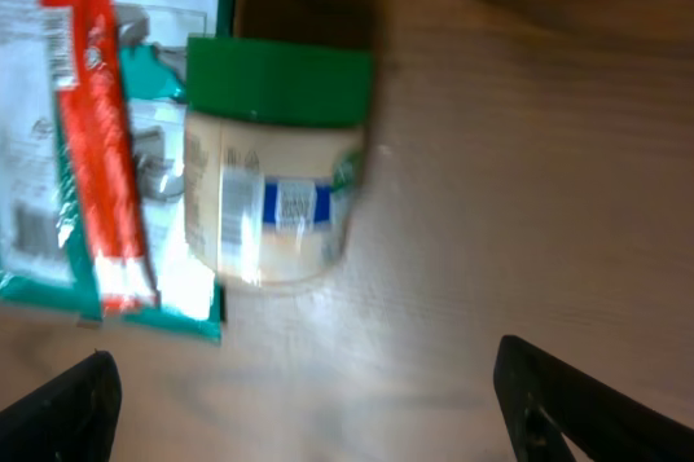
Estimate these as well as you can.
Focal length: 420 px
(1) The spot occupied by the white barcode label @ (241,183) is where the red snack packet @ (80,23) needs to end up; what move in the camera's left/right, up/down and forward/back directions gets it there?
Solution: Right by 73 mm; down by 72 mm; back by 41 mm.
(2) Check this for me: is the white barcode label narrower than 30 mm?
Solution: Yes.
